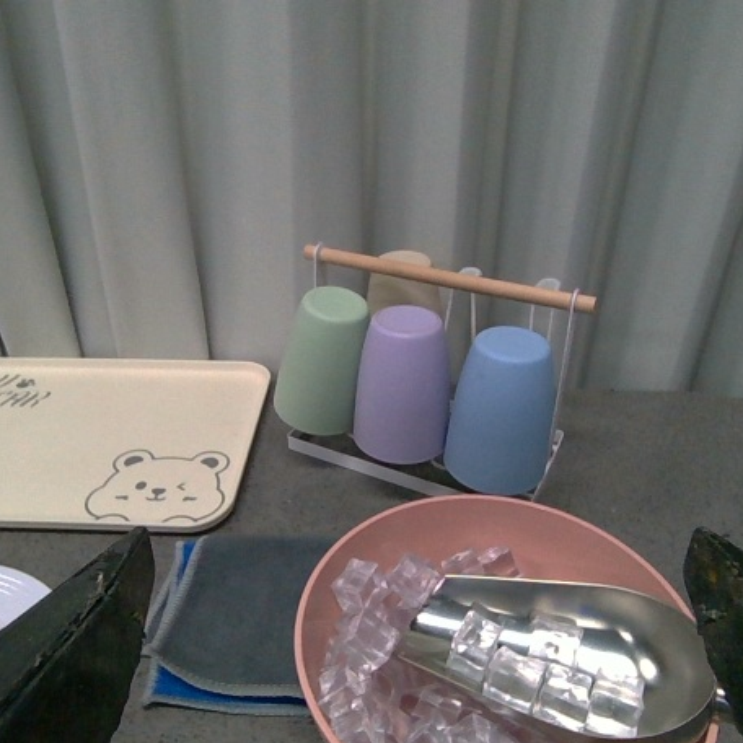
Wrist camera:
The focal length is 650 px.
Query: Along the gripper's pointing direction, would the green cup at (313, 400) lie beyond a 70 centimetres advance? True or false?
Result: false
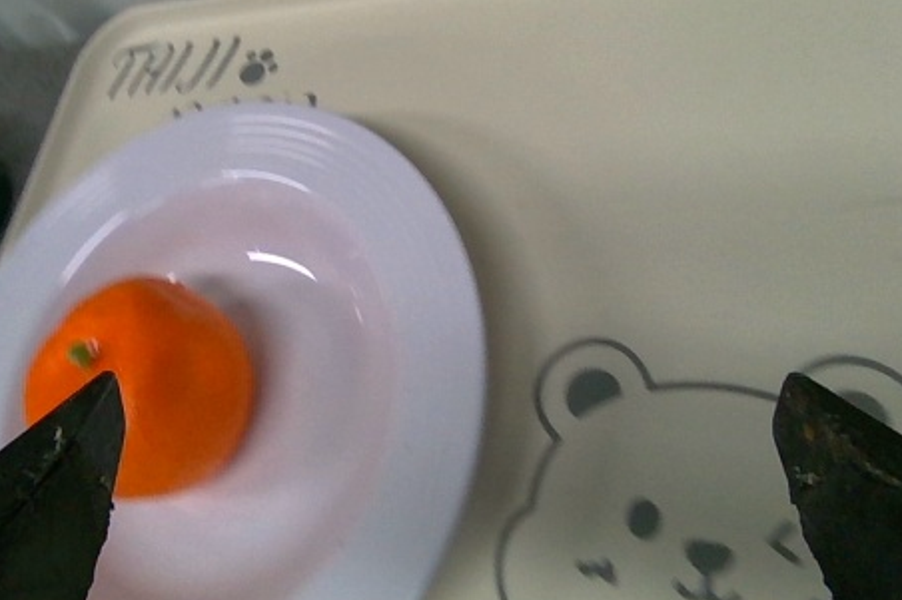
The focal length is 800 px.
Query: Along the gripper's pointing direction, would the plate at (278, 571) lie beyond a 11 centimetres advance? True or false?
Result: false
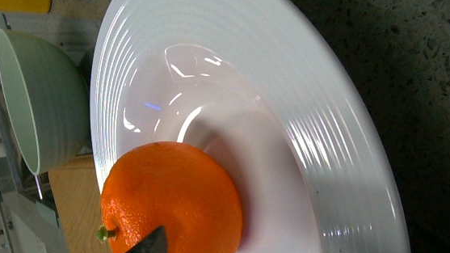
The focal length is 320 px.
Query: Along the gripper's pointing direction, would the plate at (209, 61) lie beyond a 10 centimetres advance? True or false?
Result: false
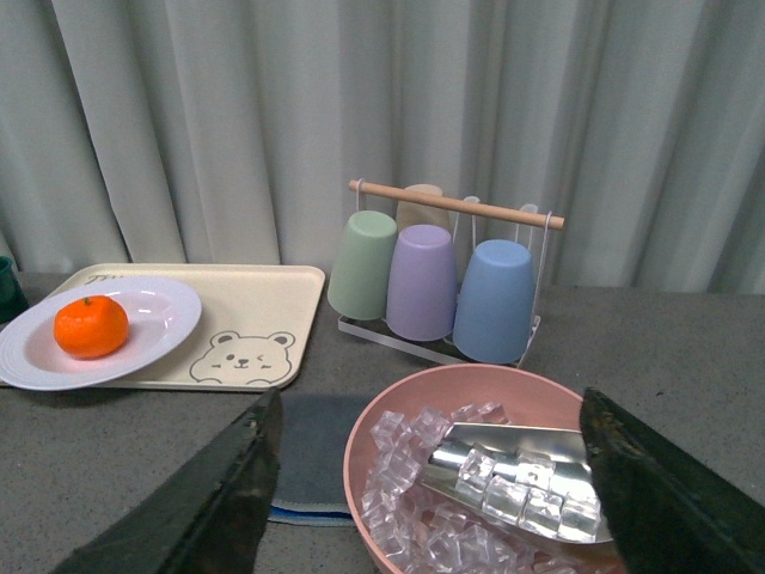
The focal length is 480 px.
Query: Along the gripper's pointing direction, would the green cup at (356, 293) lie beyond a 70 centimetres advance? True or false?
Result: false
